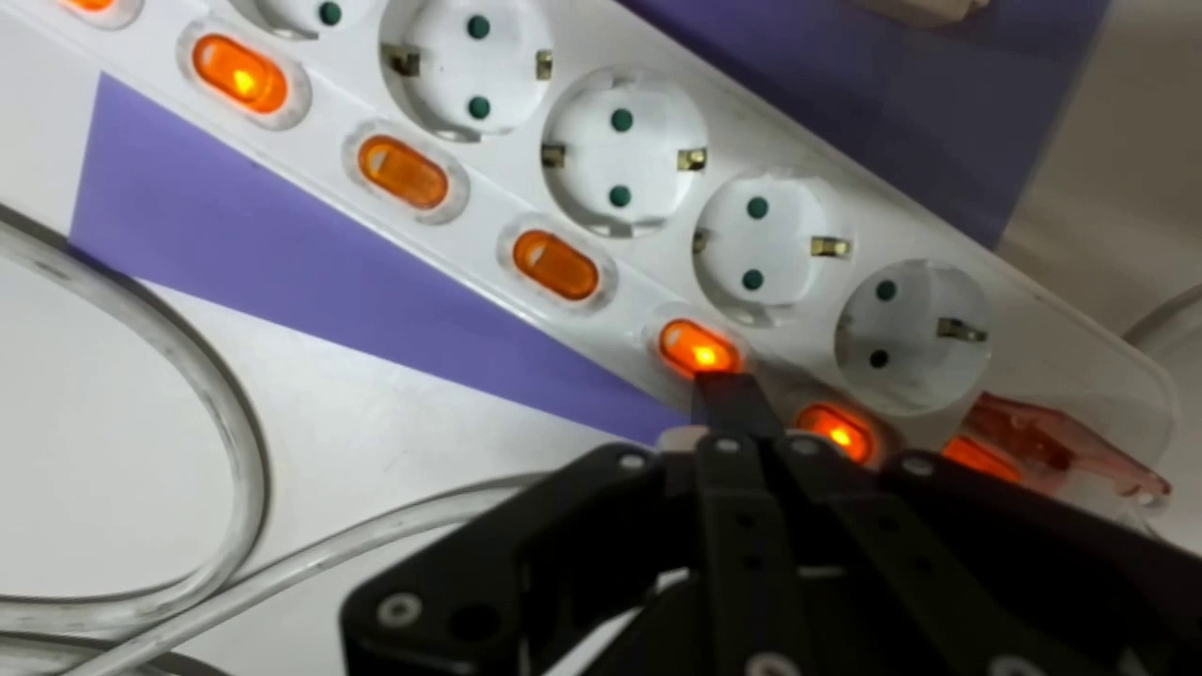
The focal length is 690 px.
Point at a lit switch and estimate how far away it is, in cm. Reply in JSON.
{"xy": [696, 347], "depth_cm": 17.2}
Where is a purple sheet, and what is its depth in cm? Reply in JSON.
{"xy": [310, 257], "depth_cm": 20.3}
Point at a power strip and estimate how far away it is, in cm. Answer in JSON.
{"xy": [1052, 347], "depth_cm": 17.2}
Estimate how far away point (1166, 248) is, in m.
0.21
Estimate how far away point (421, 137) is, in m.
0.16
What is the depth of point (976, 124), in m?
0.20
